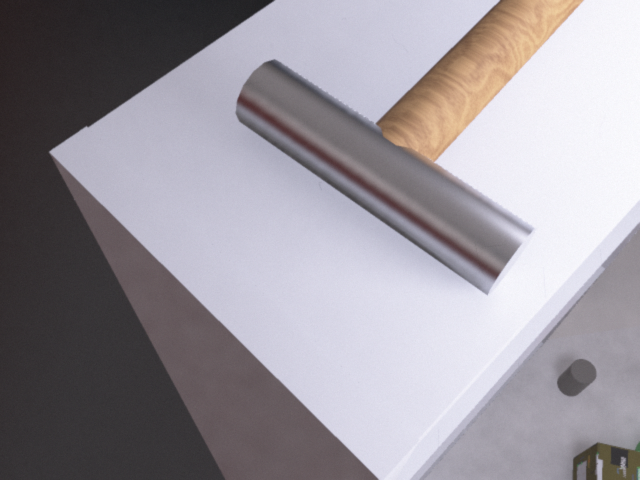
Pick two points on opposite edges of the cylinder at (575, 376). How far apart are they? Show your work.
Physical span: about 3.1 cm
Edge pixels: (567, 368), (585, 386)
Apparent span = sqrt((585 - 567)^2 + (386 - 368)^2) = 25 px
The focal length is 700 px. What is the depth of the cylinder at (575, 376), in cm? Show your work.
Distance from the camera = focal length * physical span / apparent span = 700 * 3.1 / 25 = 86.8 cm
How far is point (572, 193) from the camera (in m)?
0.26
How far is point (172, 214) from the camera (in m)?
0.25
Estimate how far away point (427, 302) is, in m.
0.23
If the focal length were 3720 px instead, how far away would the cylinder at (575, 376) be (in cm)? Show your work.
Distance from the camera = focal length * physical span / apparent span = 3720 * 3.1 / 25 = 461.3 cm
